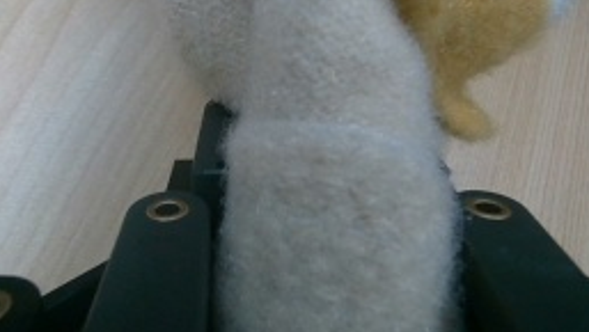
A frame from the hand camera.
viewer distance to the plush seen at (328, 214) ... 6.9 centimeters.
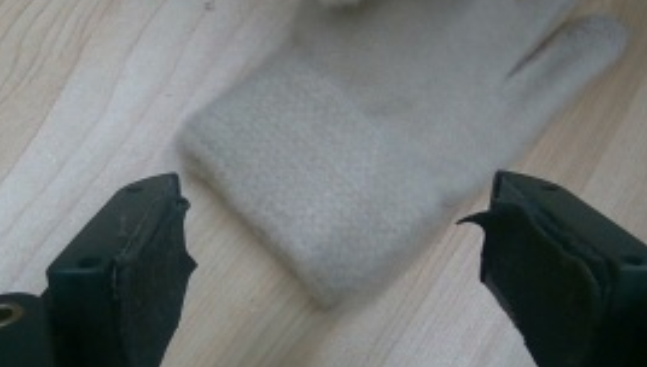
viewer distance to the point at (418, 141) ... 19.3 centimeters.
